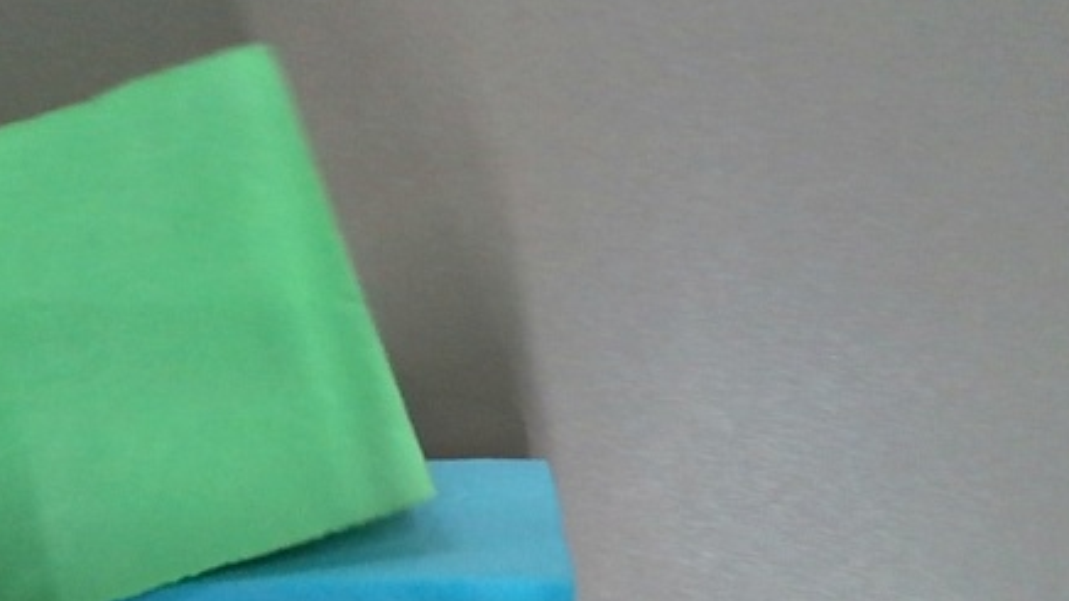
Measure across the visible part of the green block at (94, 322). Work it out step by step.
True size ≈ 5.6 cm
Edges: (29, 121), (176, 576)
Apparent size = sqrt((176 - 29)^2 + (576 - 121)^2) = 478 px
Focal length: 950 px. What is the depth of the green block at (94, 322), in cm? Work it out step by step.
Distance = focal length * true size / apparent size = 950 * 5.6 / 478 = 11.1 cm
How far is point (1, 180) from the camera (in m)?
0.108
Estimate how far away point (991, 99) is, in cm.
16.8
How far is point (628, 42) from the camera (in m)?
0.167
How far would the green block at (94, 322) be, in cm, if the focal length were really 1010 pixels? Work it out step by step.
Distance = focal length * true size / apparent size = 1010 * 5.6 / 478 = 11.8 cm
